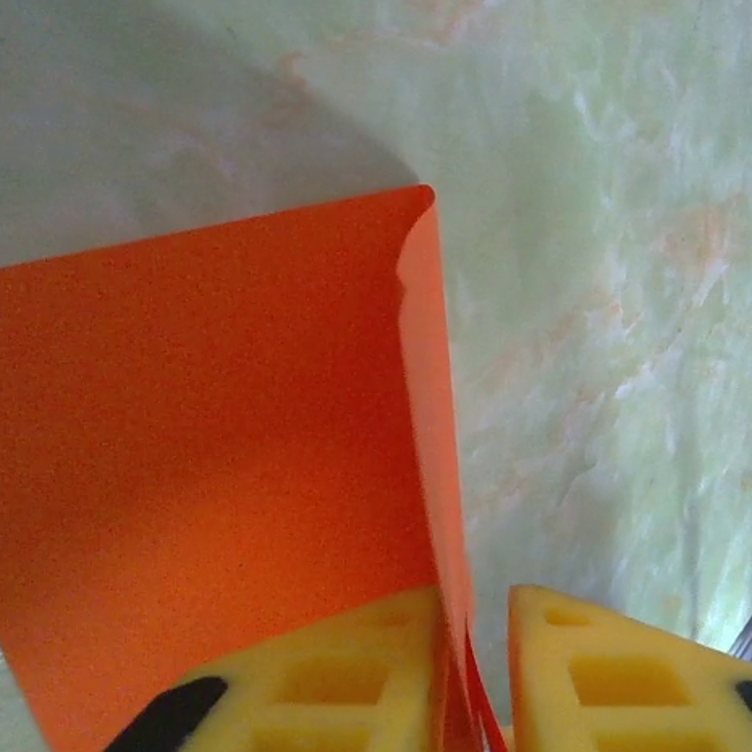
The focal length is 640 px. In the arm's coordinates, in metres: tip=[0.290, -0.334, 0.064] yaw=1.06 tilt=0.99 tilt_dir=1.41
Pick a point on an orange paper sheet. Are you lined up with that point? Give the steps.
Orange paper sheet: pixel (196, 414)
Where the gripper would land if lowered vertically: (279, 501)
Error right in the image ≈ -0.016 m
Error up in the image ≈ 0.021 m
Image right, in the arm's axes = (cos(yaw), sin(yaw)) = (cos(1.06), sin(1.06)) = (0.489, 0.872)
Image up, in the arm's axes = (-sin(yaw), cos(yaw)) = (-0.872, 0.489)
Move = error right × image right + error up × image up = -0.016 × (0.489, 0.872) + 0.021 × (-0.872, 0.489) = (-0.026, -0.004) m
Target = tip + move = (0.290, -0.334) + (-0.026, -0.004) = (0.264, -0.338) m
Length of the move = √((-0.026)² + (-0.004)²) = 0.026 m
Lined up (within 0.02 m)? 0.026 ≥ 0.02, so no
